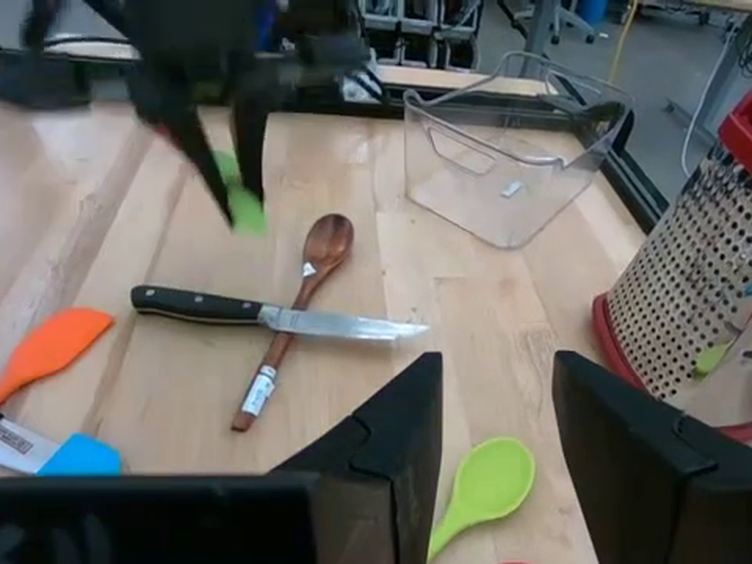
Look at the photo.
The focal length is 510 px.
Taken left-right from the claw, the orange spatula is located 282 mm to the left.
Straight-line range from the fingertips to the brown spoon: 376 mm.
Measured from the fingertips, the yellow utensil at <495, 475> is 238 mm away.
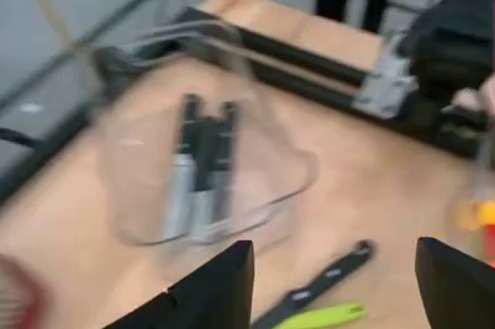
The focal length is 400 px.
Taken left-right from the claw, the knife at <300, 296> is located 6 mm to the left.
Straight-line range from the fingertips to the lime green utensil at <325, 318>: 275 mm.
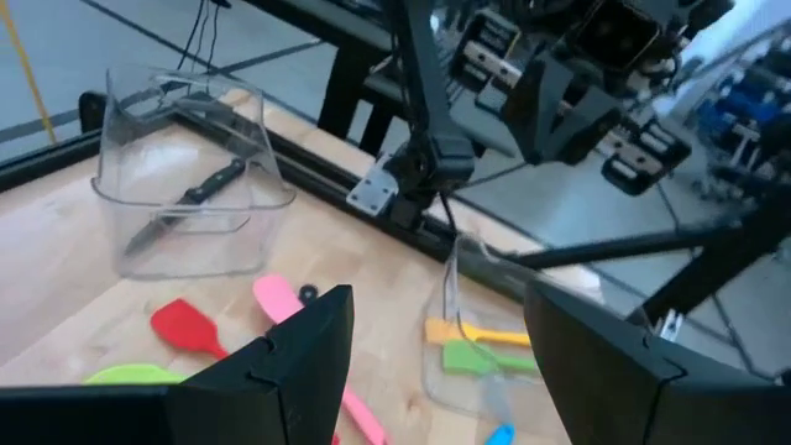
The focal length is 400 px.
Taken left-right from the claw, the red spatula at <186, 328> is located 206 mm to the left.
Straight-line range from the fingertips to the green utensil at <139, 372>: 316 mm.
